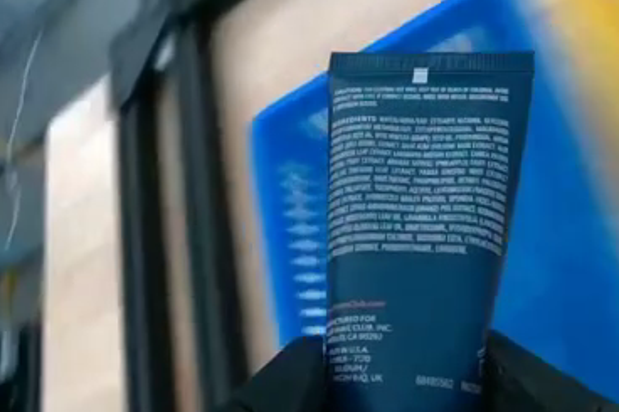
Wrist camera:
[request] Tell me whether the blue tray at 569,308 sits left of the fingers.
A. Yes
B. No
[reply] B. No
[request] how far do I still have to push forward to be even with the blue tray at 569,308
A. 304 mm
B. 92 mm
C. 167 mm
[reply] B. 92 mm
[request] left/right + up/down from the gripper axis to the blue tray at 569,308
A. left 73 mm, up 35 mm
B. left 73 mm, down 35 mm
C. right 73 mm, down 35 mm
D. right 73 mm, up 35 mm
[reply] C. right 73 mm, down 35 mm
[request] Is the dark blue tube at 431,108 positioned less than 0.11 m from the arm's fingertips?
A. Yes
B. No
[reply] A. Yes
